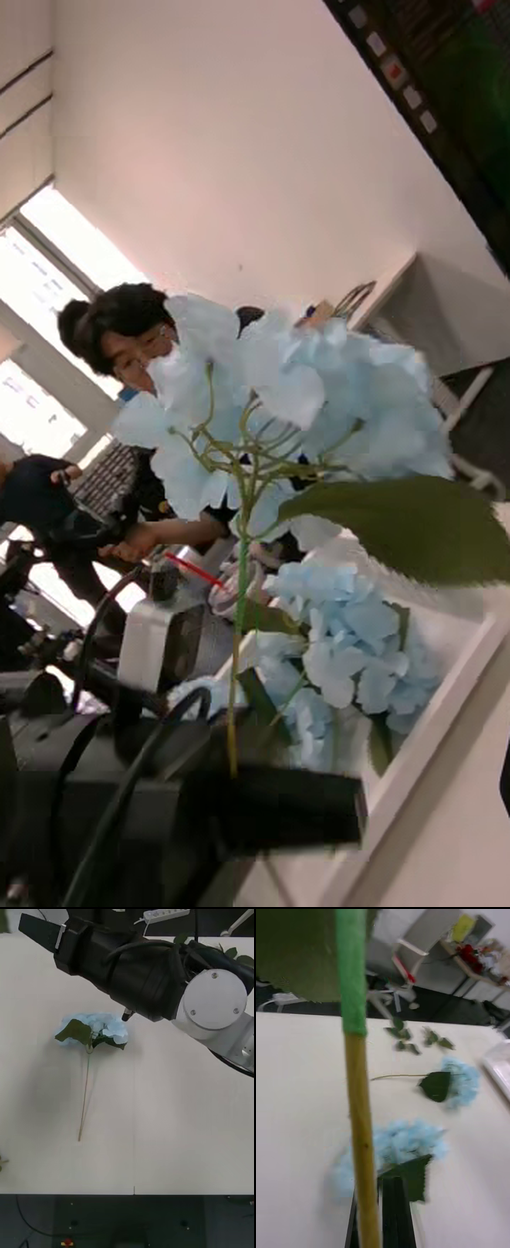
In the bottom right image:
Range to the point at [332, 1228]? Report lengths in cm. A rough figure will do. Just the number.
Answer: 28
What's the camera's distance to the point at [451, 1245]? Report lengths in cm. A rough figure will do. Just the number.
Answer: 34
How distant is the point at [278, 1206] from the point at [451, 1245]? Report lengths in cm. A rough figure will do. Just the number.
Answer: 29
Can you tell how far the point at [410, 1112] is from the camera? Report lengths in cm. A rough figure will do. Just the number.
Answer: 46
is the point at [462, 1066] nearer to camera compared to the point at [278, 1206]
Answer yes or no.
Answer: No
